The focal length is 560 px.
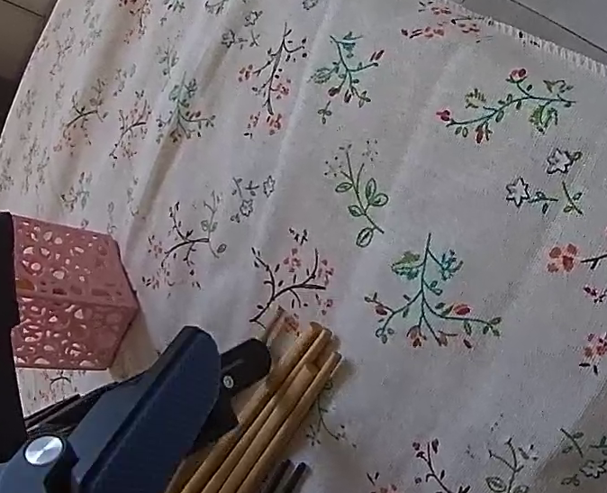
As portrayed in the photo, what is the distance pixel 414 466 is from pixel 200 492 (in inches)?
5.47

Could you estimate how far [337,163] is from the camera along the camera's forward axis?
24.4cm

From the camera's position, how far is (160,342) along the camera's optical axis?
323 mm

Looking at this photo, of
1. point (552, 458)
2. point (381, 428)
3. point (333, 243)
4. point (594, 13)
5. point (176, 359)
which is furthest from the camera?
point (594, 13)

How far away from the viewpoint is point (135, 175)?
36.6 centimetres

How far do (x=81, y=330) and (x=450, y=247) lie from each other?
0.789 feet

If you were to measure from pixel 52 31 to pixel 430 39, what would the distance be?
18.76 inches

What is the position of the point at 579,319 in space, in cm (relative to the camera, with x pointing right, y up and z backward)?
(8.9, -2.6, -16.6)

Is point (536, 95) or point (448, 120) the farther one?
point (448, 120)

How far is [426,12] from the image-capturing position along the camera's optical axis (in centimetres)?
23.0

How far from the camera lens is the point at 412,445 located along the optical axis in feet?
0.68

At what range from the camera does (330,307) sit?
241 mm

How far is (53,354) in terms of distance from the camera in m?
0.33

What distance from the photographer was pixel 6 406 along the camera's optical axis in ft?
0.52

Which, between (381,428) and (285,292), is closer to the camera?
(381,428)

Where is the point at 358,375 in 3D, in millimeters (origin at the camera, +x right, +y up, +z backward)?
(21, -53, -225)

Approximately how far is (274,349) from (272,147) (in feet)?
0.32

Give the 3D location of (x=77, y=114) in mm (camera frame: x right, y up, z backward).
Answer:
(-195, 103, -434)

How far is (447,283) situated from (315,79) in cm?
11.9

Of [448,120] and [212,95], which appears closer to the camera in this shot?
[448,120]

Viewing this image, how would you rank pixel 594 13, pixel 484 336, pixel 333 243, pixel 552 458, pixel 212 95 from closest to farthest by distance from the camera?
pixel 552 458
pixel 484 336
pixel 333 243
pixel 212 95
pixel 594 13

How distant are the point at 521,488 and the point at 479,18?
19.7 cm

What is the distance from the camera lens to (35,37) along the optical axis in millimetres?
1181
